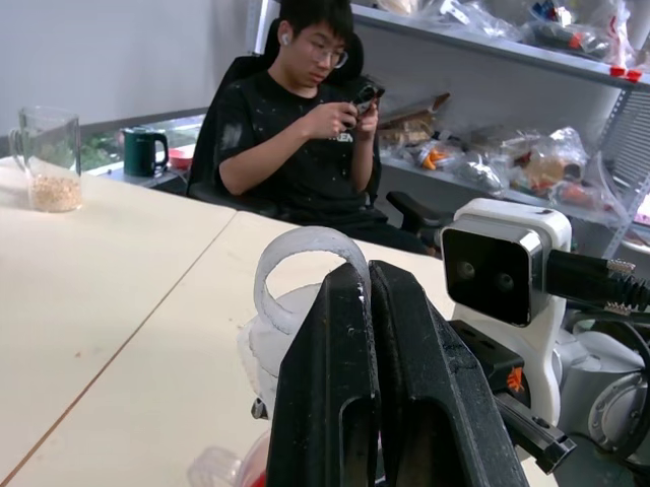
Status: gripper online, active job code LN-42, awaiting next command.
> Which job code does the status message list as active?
LN-42
> Depth check: which is nearer the camera, the seated person at pixel (310, 131) or the spot at (582, 401)? Return JSON.
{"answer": "spot at (582, 401)"}
> For the spot at (334, 188) and the spot at (172, 320), how much farther from the camera is the first? Measure in centimetres. Round it. Return JSON.
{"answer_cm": 69}
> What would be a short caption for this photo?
Robot gripper at work in a lab
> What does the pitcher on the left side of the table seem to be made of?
It seems to be made of clear glass or plastic.
> Which is further into the scene, the spot at (323, 234) or the spot at (630, 49)? Return JSON.
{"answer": "spot at (630, 49)"}
> how far is the seated person at pixel (310, 131) from the spot at (630, 49) in real life
Measure in centimetres. Round it. Return JSON.
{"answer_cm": 116}
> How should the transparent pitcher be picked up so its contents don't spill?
By the handle, keeping it upright
